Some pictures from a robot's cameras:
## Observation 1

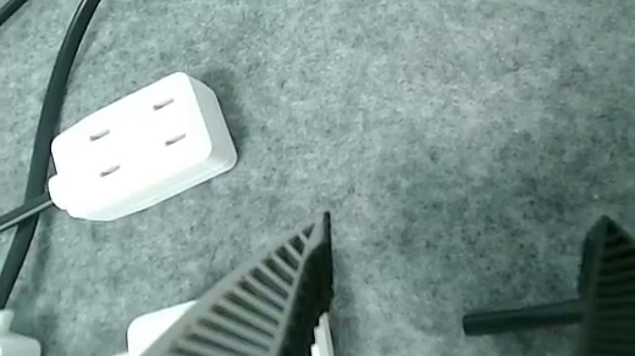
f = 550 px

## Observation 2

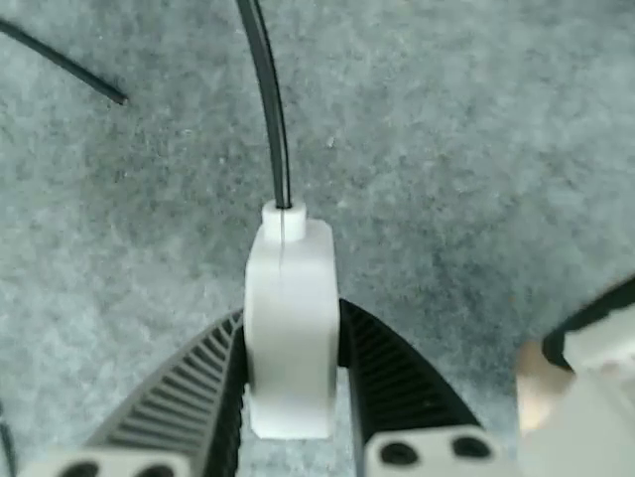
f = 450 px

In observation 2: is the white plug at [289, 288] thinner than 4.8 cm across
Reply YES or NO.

YES.

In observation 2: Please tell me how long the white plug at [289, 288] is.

Roughly 6.0 cm.

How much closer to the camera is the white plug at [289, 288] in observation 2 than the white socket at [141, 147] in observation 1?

5.6 cm.

